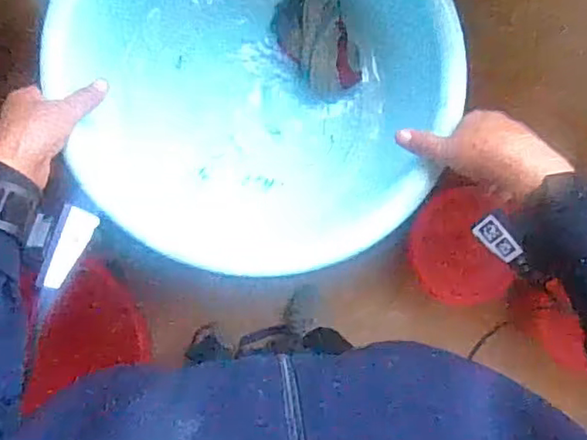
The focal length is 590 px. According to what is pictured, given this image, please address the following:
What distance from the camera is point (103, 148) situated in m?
0.625

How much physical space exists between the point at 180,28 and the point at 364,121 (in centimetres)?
22.4

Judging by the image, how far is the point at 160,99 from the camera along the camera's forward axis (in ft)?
2.115

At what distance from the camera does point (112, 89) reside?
622 millimetres

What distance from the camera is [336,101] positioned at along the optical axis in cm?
65.5

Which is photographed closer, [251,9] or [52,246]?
[52,246]

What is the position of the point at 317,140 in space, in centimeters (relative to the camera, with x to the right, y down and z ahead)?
(2.8, -8.9, 66.3)

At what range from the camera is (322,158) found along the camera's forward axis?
0.664 meters

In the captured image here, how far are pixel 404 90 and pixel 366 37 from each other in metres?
0.072

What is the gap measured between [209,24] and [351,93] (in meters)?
0.173

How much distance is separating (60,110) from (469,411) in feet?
1.242

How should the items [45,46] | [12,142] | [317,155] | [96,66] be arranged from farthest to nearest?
[317,155]
[96,66]
[45,46]
[12,142]

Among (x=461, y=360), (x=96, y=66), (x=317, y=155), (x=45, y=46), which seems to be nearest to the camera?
(x=461, y=360)

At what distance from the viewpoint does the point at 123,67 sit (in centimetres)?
62.1

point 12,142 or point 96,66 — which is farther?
point 96,66

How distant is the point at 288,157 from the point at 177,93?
0.141 metres

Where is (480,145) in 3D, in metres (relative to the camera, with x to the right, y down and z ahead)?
(0.151, -0.060, 0.474)

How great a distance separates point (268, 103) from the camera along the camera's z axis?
659mm

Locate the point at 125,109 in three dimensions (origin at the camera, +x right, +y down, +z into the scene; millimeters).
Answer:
(-179, -119, 632)

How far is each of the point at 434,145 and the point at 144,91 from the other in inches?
12.48

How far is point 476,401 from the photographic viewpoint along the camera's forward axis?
0.309m

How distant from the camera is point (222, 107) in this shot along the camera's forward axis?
0.658 meters

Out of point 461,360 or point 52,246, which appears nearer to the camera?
point 461,360
